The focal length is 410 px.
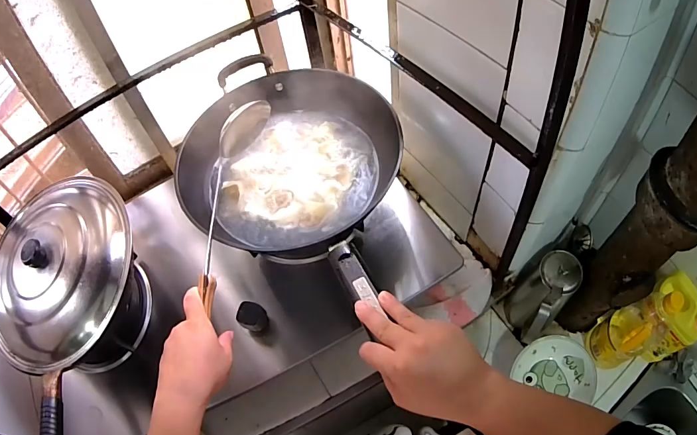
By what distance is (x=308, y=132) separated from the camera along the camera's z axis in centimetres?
65.3

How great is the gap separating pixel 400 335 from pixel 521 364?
495 millimetres

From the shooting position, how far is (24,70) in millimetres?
478

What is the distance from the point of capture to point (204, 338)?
394mm

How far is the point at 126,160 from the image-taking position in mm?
768

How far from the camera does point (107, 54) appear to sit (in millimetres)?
560

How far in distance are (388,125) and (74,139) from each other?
58.7 centimetres

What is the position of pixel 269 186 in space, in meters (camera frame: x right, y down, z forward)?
(-0.117, -0.046, 0.603)

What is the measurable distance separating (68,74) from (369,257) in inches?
23.62

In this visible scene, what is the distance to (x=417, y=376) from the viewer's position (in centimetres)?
31.7

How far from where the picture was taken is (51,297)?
44.5cm

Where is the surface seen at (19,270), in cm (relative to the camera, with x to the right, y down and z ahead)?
(-48.8, 9.0, 46.3)

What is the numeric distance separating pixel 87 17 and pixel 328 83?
415 millimetres

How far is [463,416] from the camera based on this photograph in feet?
1.018

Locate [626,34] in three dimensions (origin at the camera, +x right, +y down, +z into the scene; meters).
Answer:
(0.239, -0.151, 0.264)

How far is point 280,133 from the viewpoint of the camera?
0.657 metres
